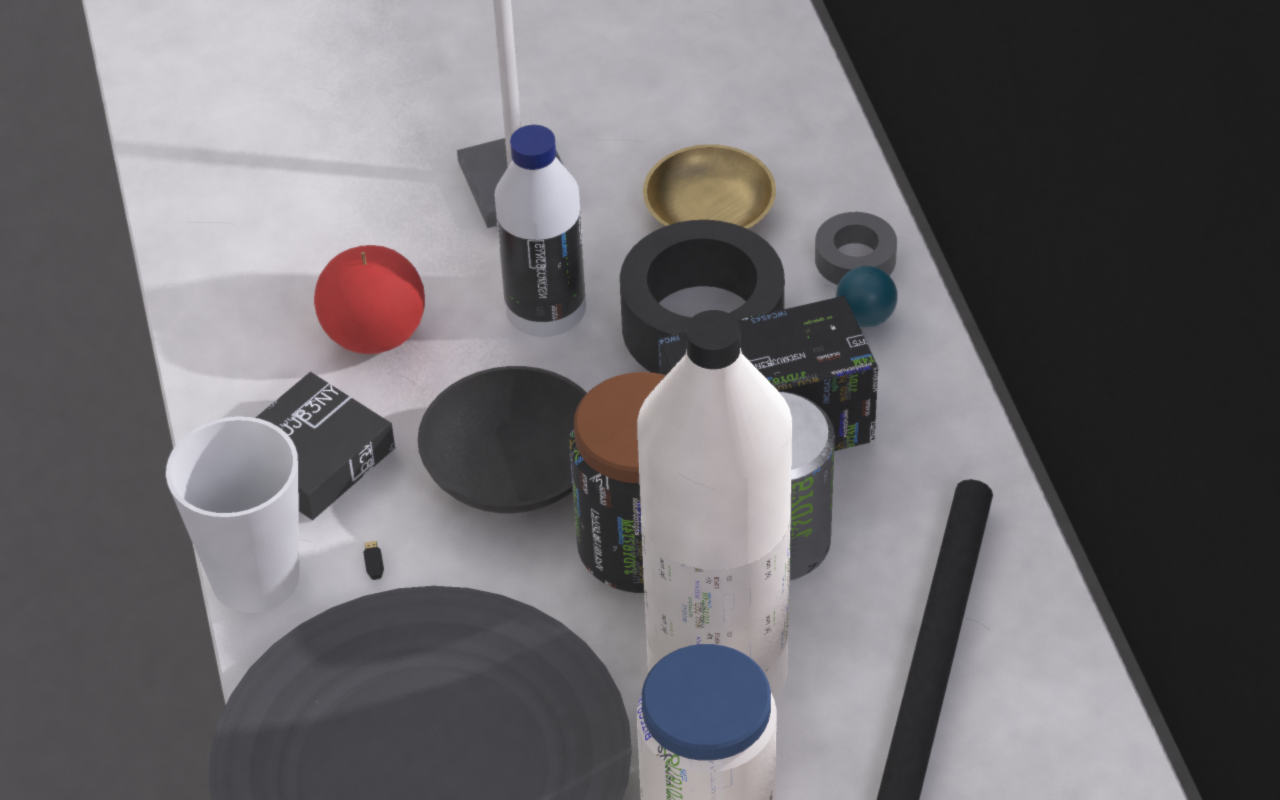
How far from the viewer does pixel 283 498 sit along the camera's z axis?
1739 millimetres

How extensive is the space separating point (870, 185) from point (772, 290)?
176mm

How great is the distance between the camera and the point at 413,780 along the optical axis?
1.722m

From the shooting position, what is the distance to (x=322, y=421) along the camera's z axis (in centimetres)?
188.7

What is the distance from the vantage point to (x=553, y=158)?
1.872 metres

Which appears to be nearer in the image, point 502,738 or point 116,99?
point 502,738

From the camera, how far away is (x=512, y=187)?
1.884 meters

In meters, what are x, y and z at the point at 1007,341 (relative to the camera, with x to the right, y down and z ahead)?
(0.367, -0.058, 2.816)

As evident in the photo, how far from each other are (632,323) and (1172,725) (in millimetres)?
870

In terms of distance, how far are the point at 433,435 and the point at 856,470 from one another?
0.283m

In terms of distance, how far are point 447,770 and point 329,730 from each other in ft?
0.265

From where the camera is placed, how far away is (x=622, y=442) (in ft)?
5.704

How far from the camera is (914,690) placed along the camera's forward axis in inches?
68.14

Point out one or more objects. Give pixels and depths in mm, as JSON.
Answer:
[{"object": "bottle", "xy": [540, 237], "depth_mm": 1897}, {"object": "cup", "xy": [238, 481], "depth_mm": 1811}]

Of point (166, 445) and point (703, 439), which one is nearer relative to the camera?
point (703, 439)

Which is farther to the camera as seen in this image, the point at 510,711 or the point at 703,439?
the point at 510,711

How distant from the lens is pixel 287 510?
5.753 ft

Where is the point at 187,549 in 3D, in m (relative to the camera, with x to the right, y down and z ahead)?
(-0.440, 0.145, 2.745)
